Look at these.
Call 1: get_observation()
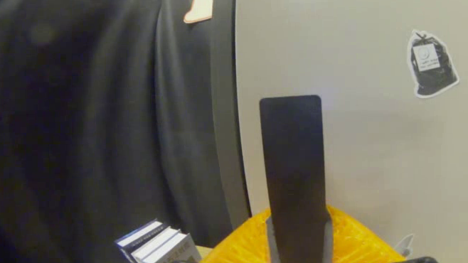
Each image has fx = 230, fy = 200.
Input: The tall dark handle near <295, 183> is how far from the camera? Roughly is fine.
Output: 109 mm.
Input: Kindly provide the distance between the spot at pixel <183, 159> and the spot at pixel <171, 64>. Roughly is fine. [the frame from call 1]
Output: 376 mm.
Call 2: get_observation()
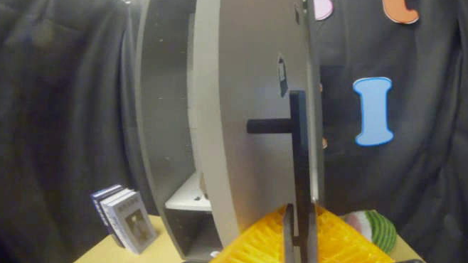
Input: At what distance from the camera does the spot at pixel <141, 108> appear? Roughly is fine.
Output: 462 mm.
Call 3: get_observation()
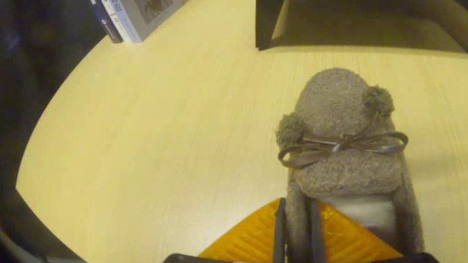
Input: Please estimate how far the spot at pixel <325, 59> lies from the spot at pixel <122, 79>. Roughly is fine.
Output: 310 mm.
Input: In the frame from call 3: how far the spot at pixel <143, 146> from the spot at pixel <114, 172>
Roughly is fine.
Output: 57 mm.
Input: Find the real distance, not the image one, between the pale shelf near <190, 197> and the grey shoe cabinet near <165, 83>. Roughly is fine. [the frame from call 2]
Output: 323 mm.
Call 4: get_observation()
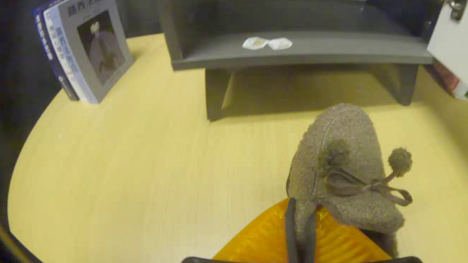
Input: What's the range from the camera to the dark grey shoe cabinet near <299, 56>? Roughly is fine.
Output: 230 mm.
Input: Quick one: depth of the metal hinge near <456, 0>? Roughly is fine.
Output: 135 mm.
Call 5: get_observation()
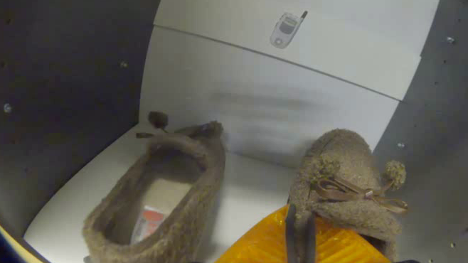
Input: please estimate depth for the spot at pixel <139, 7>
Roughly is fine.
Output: 210 mm.
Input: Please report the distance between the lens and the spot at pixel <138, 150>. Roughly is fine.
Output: 282 mm.
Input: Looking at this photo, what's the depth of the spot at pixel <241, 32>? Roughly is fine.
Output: 249 mm.
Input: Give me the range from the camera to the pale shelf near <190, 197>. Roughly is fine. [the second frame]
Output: 546 mm.
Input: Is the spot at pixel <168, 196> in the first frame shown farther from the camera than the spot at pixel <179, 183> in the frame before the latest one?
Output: Yes.
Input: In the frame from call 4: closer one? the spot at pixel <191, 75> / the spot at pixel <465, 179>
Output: The spot at pixel <465, 179>.
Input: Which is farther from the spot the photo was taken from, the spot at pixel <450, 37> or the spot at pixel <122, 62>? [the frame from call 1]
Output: The spot at pixel <122, 62>.
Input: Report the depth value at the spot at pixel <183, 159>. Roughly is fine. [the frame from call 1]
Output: 783 mm.
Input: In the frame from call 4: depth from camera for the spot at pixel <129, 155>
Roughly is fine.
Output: 319 mm.
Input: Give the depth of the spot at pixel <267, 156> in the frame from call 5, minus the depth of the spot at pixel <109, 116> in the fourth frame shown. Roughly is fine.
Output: -62 mm.
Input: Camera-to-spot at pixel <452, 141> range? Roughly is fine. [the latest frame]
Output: 139 mm.
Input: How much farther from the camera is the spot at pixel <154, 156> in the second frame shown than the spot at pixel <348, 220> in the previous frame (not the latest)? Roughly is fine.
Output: 401 mm.
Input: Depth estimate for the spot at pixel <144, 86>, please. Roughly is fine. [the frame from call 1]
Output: 787 mm.
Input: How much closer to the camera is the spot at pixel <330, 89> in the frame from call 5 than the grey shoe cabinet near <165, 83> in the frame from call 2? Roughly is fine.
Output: 314 mm.
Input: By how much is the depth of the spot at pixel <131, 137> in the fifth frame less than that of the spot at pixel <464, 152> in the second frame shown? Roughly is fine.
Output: 249 mm.
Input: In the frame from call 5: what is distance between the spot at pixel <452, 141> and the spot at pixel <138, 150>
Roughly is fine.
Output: 345 mm.
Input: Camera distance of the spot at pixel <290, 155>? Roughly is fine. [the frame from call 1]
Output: 107 mm.
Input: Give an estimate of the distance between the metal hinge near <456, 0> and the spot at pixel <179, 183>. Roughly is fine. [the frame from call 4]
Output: 435 mm.
